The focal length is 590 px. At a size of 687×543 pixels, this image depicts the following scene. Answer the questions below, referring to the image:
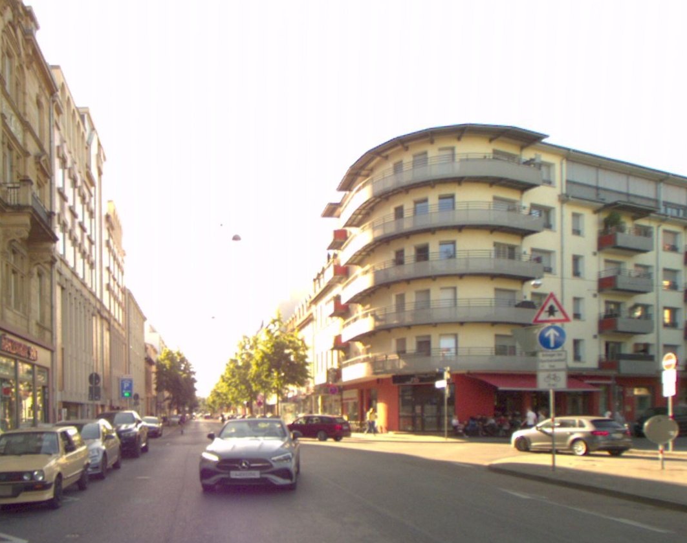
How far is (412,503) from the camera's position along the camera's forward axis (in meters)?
9.80

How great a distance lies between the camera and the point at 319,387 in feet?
172

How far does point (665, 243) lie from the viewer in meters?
51.3

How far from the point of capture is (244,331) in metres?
79.5

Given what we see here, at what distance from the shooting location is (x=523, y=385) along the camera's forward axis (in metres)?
36.1

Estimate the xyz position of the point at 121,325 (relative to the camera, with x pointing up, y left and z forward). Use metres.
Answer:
(-4.06, 19.01, 48.34)

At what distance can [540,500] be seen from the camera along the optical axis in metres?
10.9

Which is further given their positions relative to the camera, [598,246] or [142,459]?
[598,246]

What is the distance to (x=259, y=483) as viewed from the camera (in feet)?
35.1

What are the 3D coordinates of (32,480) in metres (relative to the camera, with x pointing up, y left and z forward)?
(-3.09, 4.77, 7.91)

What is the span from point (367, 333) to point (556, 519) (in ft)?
110

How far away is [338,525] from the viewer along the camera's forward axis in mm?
7765

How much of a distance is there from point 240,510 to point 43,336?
1864 cm

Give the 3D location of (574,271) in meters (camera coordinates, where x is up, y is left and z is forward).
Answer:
(-0.57, -14.31, 44.54)

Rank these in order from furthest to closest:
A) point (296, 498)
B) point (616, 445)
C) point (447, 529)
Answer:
point (616, 445), point (296, 498), point (447, 529)

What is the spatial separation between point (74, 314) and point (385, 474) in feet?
72.1

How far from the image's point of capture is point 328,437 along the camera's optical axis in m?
30.2

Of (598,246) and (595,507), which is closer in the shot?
(595,507)

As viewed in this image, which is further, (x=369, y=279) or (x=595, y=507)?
(x=369, y=279)

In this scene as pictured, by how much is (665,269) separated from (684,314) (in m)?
3.88

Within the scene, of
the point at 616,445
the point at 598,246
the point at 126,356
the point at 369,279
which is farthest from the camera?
the point at 126,356

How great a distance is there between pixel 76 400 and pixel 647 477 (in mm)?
25301

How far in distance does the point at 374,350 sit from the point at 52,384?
75.3 feet
